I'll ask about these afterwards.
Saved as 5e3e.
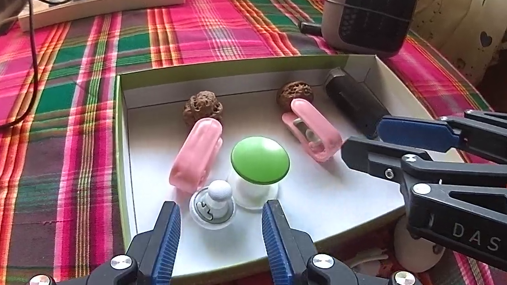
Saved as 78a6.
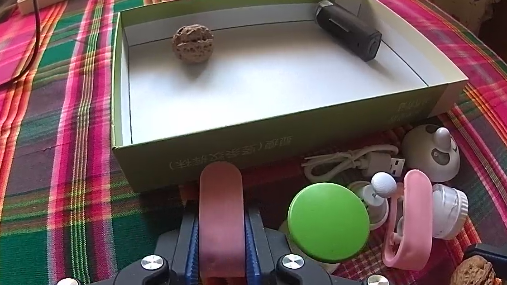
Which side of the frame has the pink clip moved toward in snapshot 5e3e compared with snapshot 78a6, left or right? left
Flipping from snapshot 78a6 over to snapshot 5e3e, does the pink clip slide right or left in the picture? left
